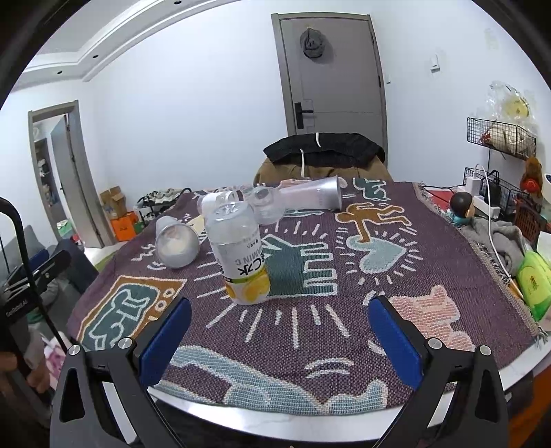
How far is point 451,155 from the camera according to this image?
2.496ft

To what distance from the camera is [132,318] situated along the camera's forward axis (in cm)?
26.5

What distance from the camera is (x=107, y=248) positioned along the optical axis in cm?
220.5

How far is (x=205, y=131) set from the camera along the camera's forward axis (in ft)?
5.647

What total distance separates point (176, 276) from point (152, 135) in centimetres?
211.0

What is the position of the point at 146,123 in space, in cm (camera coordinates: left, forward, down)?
(138.4, 166.5, -118.4)

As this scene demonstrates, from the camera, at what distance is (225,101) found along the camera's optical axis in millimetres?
1568

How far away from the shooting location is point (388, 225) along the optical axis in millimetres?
420

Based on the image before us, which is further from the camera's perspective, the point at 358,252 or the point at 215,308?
the point at 358,252

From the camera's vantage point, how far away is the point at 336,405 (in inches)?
5.83

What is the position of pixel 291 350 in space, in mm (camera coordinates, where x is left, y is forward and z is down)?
(-15, 214, 127)

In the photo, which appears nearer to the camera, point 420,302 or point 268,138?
point 420,302

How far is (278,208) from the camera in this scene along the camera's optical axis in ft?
1.558

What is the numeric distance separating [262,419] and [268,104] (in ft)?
6.359

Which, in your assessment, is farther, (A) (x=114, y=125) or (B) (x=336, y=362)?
(A) (x=114, y=125)

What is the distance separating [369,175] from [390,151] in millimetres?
1241

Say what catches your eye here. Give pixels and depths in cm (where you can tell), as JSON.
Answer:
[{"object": "vitamin drink bottle", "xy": [241, 254], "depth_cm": 24.0}, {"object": "clear glass", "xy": [267, 203]}]

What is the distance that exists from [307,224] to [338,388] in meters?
0.348
